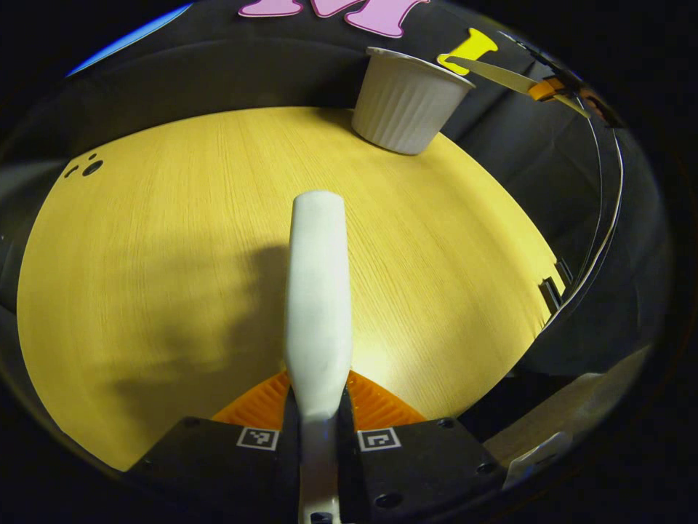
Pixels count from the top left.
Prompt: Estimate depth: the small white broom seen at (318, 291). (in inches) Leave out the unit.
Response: 4.2

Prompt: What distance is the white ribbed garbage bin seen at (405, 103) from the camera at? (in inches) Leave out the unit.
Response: 10.2

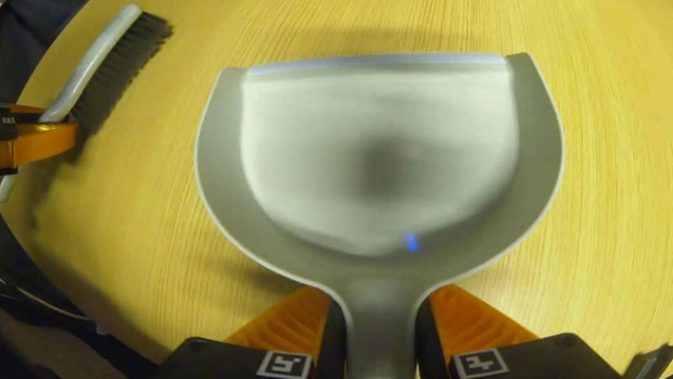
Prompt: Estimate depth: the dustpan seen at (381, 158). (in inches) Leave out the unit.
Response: 6.8

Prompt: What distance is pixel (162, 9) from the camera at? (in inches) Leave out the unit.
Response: 10.7

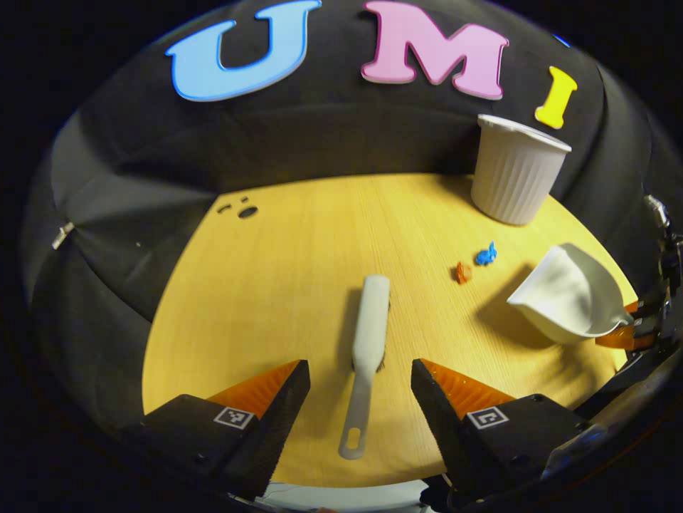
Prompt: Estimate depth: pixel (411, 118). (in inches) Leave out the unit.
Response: 14.0

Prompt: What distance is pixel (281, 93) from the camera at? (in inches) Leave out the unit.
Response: 11.6

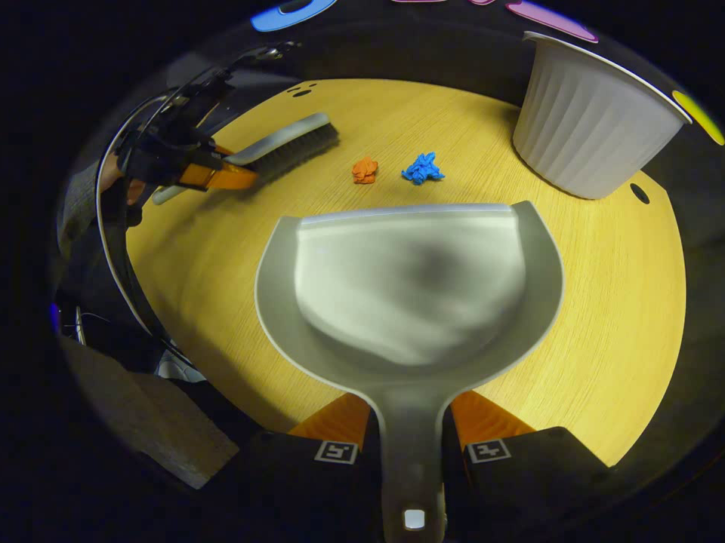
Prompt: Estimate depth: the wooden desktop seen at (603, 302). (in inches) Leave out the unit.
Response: 6.7

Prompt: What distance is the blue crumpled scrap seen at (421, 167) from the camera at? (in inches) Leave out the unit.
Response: 10.1

